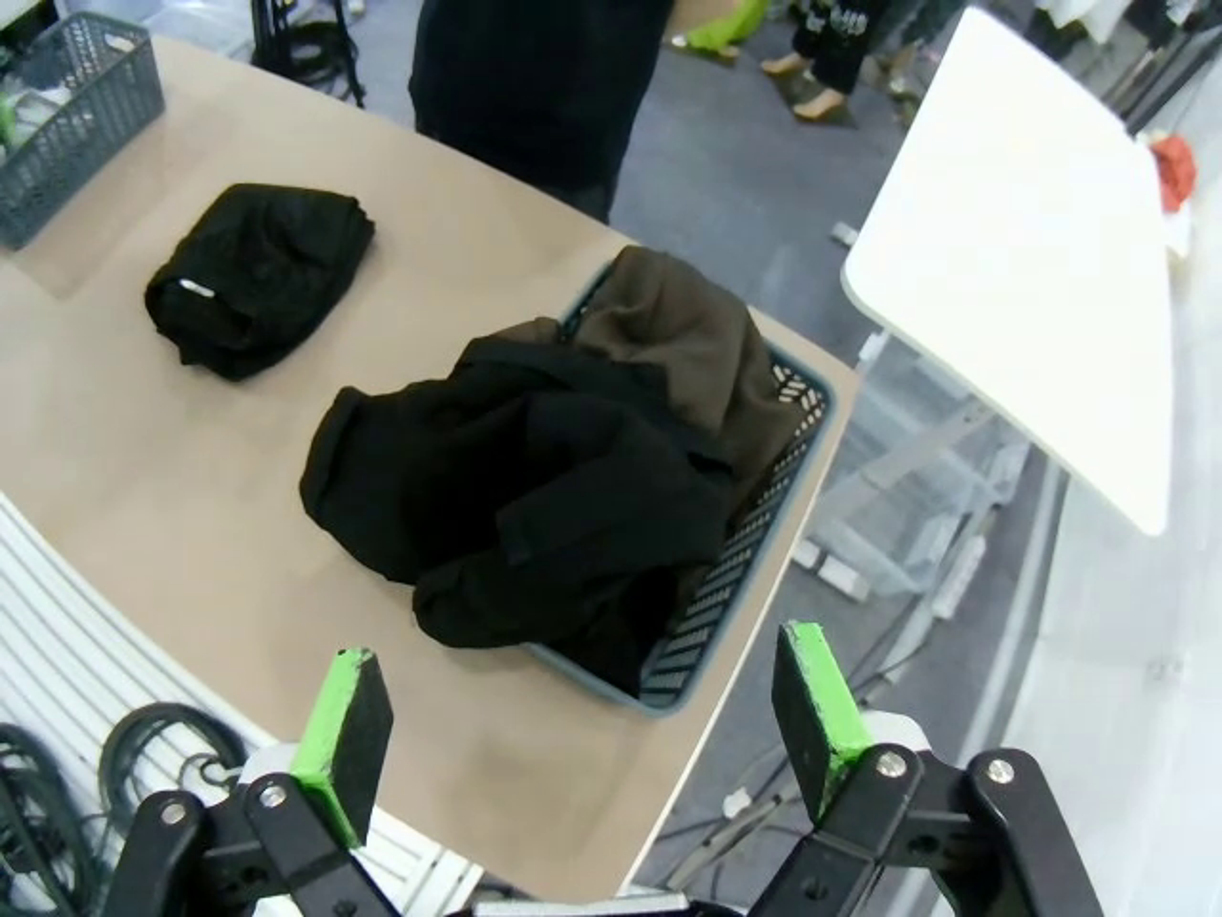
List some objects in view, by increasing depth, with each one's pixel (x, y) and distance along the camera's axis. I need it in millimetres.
- black garment: [529, 491], 401 mm
- gray plastic basket: [673, 671], 483 mm
- brown garment: [539, 329], 486 mm
- brown garment: [652, 306], 499 mm
- folded black garment: [262, 266], 578 mm
- gray plastic basket: [144, 98], 640 mm
- black garment: [547, 94], 728 mm
- white folding table: [1014, 239], 894 mm
- clear plastic bin: [900, 539], 1690 mm

